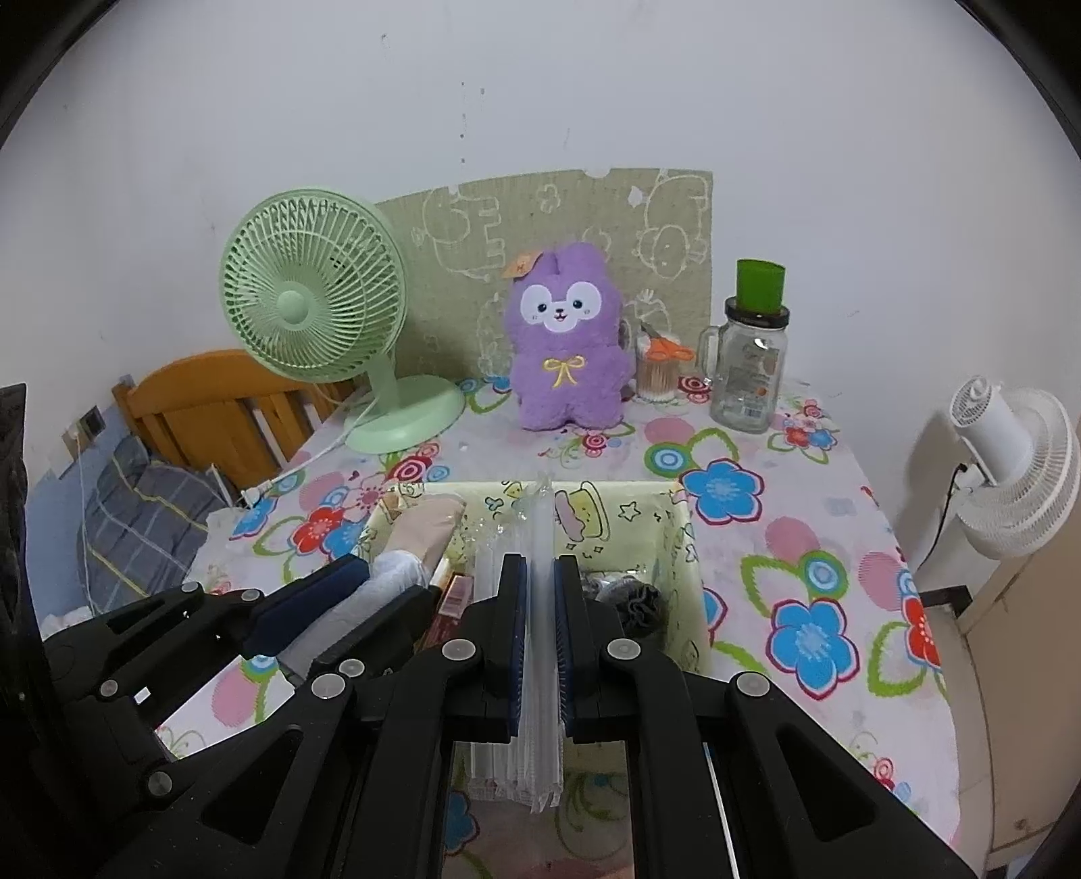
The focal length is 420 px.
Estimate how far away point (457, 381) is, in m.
0.607
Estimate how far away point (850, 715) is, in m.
0.180
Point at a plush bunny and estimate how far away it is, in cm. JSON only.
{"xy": [572, 367], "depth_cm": 43.7}
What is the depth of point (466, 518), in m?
0.274
